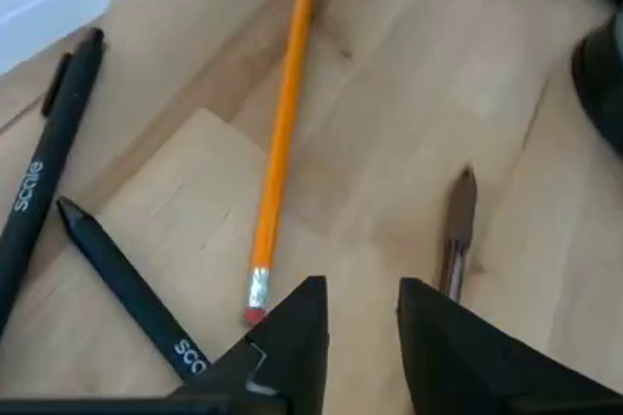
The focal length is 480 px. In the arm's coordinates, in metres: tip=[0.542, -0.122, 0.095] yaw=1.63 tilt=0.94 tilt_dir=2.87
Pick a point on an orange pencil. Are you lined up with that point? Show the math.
Orange pencil: at (264, 243)
Going straight down, the gripper lands at: (265, 363)
Gap right in the image ≈ -0.004 m
Gap up in the image ≈ 0.043 m
Image right, in the arm's axes = (cos(yaw), sin(yaw)) = (cos(1.63), sin(1.63)) = (-0.059, 0.998)
Image up, in the arm's axes = (-sin(yaw), cos(yaw)) = (-0.998, -0.059)
Move = gap right × image right + gap up × image up = -0.004 × (-0.059, 0.998) + 0.043 × (-0.998, -0.059) = (-0.043, -0.007) m
Goal = tip + move = (0.542, -0.122) + (-0.043, -0.007) = (0.499, -0.129) m
Distance to move = √((-0.043)² + (-0.007)²) = 0.044 m
Lined up (within 0.02 m)? 0.044 ≥ 0.02, so no
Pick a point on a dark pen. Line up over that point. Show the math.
Dark pen: at (73, 82)
Going straight down, the gripper lands at: (265, 363)
Gap right in the image ≈ -0.084 m
Gap up in the image ≈ 0.096 m
Image right, in the arm's axes = (cos(yaw), sin(yaw)) = (cos(1.63), sin(1.63)) = (-0.059, 0.998)
Image up, in the arm's axes = (-sin(yaw), cos(yaw)) = (-0.998, -0.059)
Move = gap right × image right + gap up × image up = -0.084 × (-0.059, 0.998) + 0.096 × (-0.998, -0.059) = (-0.091, -0.089) m
Goal = tip + move = (0.542, -0.122) + (-0.091, -0.089) = (0.451, -0.211) m
Distance to move = √((-0.091)² + (-0.089)²) = 0.127 m
Lined up already (within 0.02 m)? 0.127 ≥ 0.02, so no
